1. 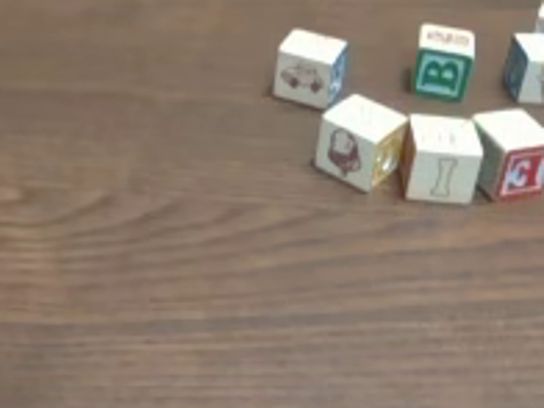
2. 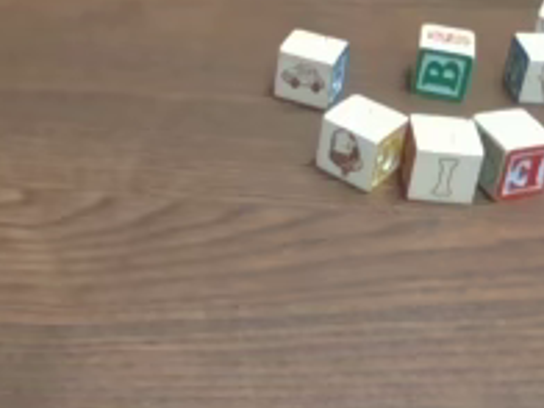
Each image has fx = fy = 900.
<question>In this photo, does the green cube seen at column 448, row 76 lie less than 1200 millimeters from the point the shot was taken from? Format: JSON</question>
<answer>{"result": true}</answer>
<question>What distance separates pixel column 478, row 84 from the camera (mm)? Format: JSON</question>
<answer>{"result_mm": 515}</answer>
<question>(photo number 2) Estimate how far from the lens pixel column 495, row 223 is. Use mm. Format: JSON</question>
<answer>{"result_mm": 412}</answer>
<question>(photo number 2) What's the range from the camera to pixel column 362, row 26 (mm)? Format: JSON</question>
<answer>{"result_mm": 562}</answer>
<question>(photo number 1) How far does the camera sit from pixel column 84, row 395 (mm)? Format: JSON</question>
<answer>{"result_mm": 310}</answer>
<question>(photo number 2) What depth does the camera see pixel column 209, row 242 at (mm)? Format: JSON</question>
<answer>{"result_mm": 380}</answer>
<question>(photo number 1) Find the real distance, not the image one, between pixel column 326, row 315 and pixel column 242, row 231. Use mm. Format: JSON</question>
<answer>{"result_mm": 56}</answer>
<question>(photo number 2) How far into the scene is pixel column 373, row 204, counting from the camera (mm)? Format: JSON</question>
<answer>{"result_mm": 414}</answer>
